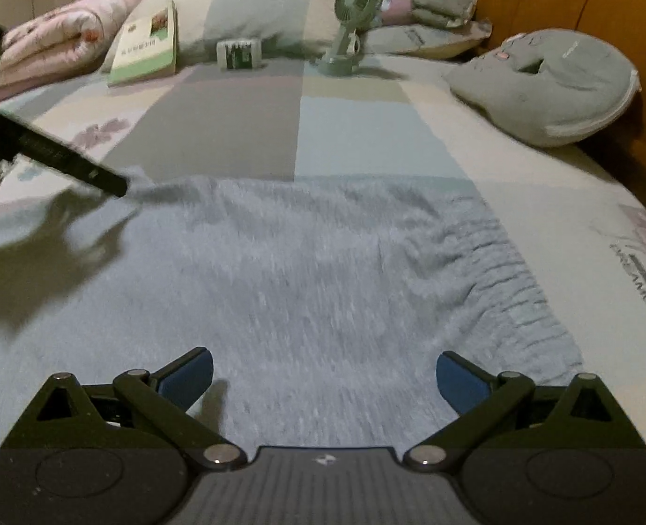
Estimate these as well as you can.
> From this vantage point, how far off is the bed located at (361, 138) (millimeters)?
386 millimeters.
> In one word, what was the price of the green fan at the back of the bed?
Unknown
> Can you tell how far the point at (63, 235) is from the camera (millimeters)?
239 millimeters.
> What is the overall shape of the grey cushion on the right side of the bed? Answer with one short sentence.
It has a rounded, curved shape like a neck pillow.
> Report the depth value at the point at (292, 353). Answer in millimeters.
170 millimeters.
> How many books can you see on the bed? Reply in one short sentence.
I can see one book.
> Checking: how far is the point at (242, 76) from my camera right now (millimeters)?
584 millimeters.
